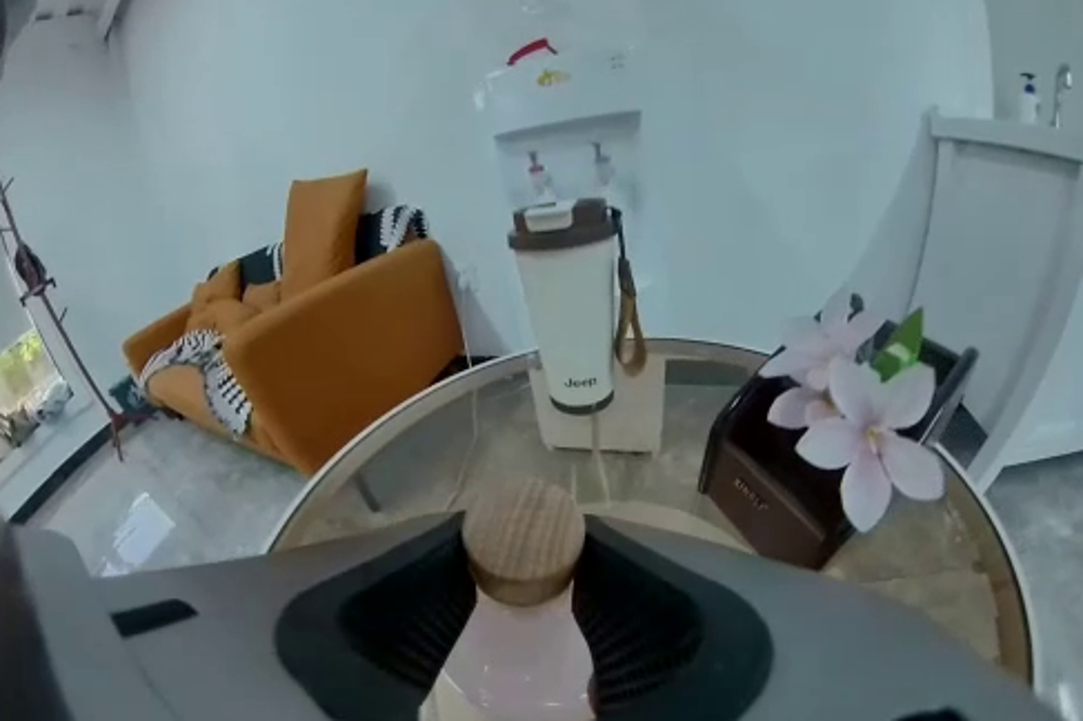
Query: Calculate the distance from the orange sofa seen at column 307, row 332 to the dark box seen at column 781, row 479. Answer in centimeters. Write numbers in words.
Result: Seventy-seven centimetres
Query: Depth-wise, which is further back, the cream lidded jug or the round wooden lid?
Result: The cream lidded jug
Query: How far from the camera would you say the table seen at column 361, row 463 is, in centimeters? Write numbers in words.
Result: Thirty-three centimetres
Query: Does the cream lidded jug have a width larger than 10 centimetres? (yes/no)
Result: No
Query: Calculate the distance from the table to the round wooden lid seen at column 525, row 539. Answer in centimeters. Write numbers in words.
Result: Thirty-one centimetres
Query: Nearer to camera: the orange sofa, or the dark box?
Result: The dark box
